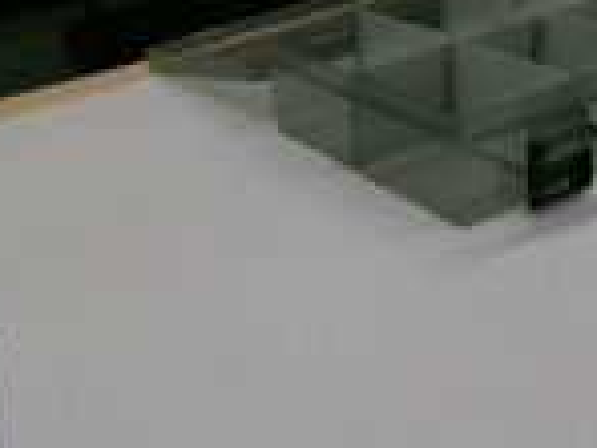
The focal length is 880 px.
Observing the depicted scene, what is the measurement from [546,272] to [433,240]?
1.66 inches

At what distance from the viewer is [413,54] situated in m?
0.349

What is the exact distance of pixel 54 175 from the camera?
383mm

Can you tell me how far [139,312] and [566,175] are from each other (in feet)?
0.508

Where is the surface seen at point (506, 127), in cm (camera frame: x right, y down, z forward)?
(6.8, -3.1, 29.4)

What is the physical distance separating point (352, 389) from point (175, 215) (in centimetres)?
13.0

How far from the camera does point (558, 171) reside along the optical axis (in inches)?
12.09

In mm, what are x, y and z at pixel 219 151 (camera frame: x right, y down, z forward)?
(-35, -31, 392)

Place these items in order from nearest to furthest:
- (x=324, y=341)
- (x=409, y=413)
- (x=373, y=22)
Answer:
1. (x=409, y=413)
2. (x=324, y=341)
3. (x=373, y=22)

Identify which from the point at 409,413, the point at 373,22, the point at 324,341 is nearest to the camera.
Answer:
the point at 409,413

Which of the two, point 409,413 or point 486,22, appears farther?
point 486,22

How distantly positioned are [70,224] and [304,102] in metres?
0.109

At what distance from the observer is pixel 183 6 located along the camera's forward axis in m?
1.302

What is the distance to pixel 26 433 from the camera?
0.755ft

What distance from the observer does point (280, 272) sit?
294 millimetres

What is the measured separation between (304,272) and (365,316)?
34 mm

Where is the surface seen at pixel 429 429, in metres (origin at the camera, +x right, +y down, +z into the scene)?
(0.033, 0.052, 0.218)

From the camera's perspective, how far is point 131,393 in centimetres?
24.2

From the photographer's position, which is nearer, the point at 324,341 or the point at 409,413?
the point at 409,413

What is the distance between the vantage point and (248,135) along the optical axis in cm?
40.5

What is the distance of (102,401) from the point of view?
0.785 feet

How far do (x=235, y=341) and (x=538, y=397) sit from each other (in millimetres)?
89

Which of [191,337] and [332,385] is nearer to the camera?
[332,385]
